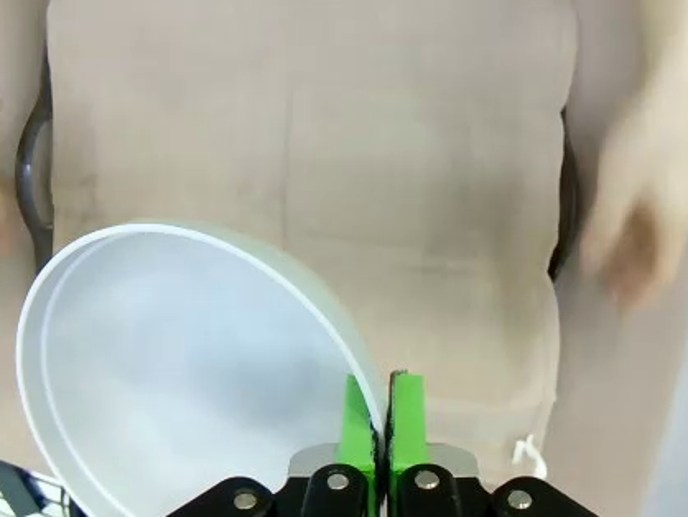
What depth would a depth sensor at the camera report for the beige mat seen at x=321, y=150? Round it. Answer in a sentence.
In camera coordinates, the beige mat seen at x=321, y=150 has a depth of 17 inches.
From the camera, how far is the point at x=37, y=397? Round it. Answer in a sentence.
The point at x=37, y=397 has a depth from the camera of 7 inches.
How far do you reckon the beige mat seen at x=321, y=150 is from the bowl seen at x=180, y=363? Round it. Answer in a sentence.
From the beige mat seen at x=321, y=150 to the bowl seen at x=180, y=363 it is 11 inches.
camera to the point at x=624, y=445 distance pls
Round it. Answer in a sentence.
Seen from the camera, the point at x=624, y=445 lies at a depth of 16 inches.
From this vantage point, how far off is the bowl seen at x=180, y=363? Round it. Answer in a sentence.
The range from the camera to the bowl seen at x=180, y=363 is 7 inches.
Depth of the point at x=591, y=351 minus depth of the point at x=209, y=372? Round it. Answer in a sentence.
How much farther the point at x=591, y=351 is than the point at x=209, y=372 from the camera: 9 inches.
